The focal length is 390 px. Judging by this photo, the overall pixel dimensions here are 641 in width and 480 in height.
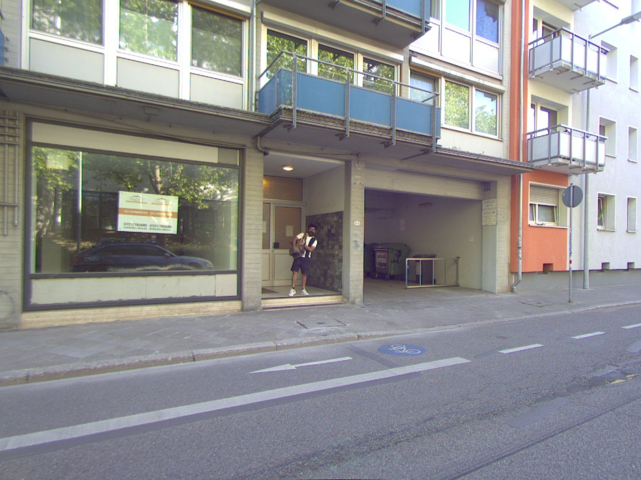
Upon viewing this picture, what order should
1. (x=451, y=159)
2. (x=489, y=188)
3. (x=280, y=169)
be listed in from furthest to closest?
(x=489, y=188)
(x=280, y=169)
(x=451, y=159)

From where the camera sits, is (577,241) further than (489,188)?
Yes

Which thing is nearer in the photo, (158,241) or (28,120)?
(28,120)

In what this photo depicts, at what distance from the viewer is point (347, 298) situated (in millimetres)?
9492

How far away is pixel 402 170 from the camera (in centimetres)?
1089

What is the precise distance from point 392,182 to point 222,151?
186 inches

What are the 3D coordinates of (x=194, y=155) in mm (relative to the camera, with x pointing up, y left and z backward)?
(1614, 2476, -7993)

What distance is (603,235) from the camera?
1437 cm

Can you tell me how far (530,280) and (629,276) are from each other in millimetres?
6596

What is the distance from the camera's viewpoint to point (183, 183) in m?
11.1

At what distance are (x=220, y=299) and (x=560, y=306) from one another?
328 inches

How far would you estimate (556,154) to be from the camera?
1149 centimetres

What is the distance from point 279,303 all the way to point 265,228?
2840 millimetres

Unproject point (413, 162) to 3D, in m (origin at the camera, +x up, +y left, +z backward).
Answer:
(1.97, -2.47, -10.35)

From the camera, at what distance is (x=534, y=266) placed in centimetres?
1255

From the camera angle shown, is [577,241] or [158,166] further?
[577,241]

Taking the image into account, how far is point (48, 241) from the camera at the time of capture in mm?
11260

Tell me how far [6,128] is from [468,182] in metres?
11.1

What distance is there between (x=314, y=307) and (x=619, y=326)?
6.10 m

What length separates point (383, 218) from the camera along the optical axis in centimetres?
1721

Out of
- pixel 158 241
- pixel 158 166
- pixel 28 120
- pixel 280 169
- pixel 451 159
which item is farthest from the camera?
pixel 158 241

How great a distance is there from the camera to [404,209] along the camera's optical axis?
16.0 m

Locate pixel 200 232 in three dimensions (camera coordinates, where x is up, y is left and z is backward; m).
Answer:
(0.23, 3.55, -12.02)
